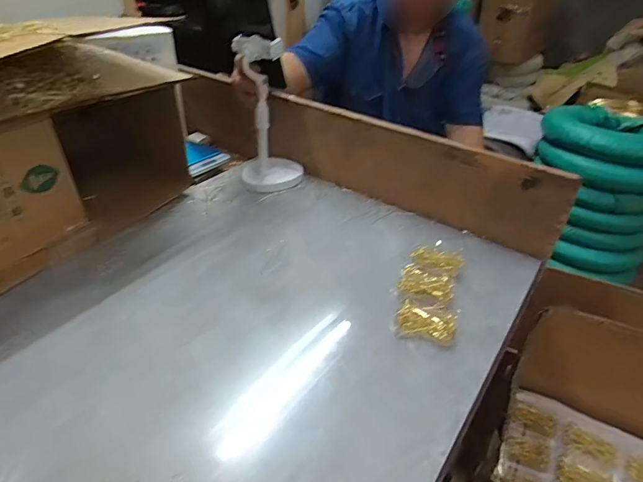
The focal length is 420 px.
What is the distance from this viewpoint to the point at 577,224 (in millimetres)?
1571

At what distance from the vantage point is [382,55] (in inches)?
48.91

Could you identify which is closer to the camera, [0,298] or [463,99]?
[0,298]

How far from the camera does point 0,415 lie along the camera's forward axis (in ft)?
1.40

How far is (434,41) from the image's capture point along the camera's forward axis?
1.23m

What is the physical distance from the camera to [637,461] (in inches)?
25.54

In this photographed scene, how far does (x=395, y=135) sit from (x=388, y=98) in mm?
618

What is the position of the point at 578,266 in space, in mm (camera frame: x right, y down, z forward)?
(1013, 99, 1669)

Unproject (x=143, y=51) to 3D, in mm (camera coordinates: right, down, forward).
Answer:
(-376, -400, 892)

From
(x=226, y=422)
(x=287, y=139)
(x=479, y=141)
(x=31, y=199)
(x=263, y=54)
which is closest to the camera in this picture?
(x=226, y=422)

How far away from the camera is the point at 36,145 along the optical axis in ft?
1.96

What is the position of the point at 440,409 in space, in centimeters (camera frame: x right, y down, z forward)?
(12.6, 17.8, 44.6)

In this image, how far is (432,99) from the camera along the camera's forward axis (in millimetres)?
1276

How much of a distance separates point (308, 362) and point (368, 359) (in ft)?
0.23

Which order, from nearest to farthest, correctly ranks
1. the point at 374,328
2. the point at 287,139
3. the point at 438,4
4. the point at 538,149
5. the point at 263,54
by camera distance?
the point at 374,328 < the point at 263,54 < the point at 287,139 < the point at 438,4 < the point at 538,149

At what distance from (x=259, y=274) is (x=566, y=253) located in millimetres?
1462

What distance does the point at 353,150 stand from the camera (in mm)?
807

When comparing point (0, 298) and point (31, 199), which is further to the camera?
point (31, 199)

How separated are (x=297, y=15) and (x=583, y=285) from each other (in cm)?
136.7

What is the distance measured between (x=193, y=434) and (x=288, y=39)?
1.63m

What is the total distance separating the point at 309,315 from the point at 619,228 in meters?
1.45

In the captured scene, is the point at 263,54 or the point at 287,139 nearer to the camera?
the point at 263,54

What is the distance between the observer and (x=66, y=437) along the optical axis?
0.41m
